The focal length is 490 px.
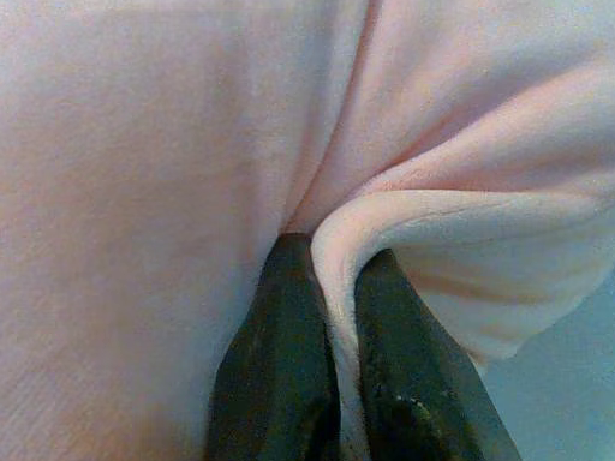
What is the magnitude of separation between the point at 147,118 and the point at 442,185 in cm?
5.2

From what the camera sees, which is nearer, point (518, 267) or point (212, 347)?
point (212, 347)

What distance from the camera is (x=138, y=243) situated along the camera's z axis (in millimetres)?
67

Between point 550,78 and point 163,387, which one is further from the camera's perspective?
point 550,78

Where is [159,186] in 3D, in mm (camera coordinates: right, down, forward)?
(-21, -6, 68)

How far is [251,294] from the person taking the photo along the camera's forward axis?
0.083m

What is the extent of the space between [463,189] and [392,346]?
0.126ft

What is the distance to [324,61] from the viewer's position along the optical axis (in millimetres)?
80

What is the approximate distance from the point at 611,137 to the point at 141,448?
0.300 ft

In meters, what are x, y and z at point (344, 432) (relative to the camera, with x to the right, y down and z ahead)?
(0.005, 0.027, 0.064)

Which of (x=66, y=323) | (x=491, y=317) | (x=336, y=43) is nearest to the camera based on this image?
(x=66, y=323)

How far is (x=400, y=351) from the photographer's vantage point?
0.064 metres

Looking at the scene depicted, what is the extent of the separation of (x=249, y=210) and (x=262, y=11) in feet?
0.100

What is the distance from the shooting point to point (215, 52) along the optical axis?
70mm

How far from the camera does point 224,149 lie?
0.243 ft

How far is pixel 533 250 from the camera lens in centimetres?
9.8

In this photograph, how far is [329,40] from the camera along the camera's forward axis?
0.080m

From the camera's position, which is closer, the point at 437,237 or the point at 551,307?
the point at 437,237

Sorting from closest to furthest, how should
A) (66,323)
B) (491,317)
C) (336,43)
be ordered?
(66,323), (336,43), (491,317)

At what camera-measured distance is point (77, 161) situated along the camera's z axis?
0.201ft

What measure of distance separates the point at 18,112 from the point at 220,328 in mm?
42

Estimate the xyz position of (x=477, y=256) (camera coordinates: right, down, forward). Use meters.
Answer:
(0.032, 0.005, 0.095)

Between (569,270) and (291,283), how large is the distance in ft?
0.217
